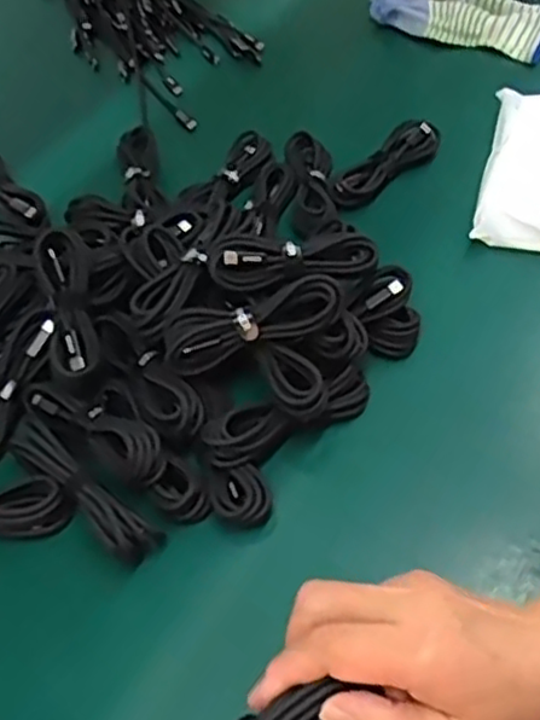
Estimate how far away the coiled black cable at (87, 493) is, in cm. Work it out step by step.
Edge pixels: (15, 428), (150, 553)
Physical span ≈ 10.4 cm
Apparent span = √((150 − 15)² + (553 − 428)²) = 184 px
Focal length ≈ 780 px
Depth = focal length × physical span / apparent span = 780 × 10.4 / 184 = 44.1 cm
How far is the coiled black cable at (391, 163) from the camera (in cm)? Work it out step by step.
Edge pixels: (333, 200), (436, 128)
Physical span ≈ 10.1 cm
Apparent span = √((436 − 333)² + (200 − 128)²) = 126 px
Depth = focal length × physical span / apparent span = 780 × 10.1 / 126 = 62.5 cm
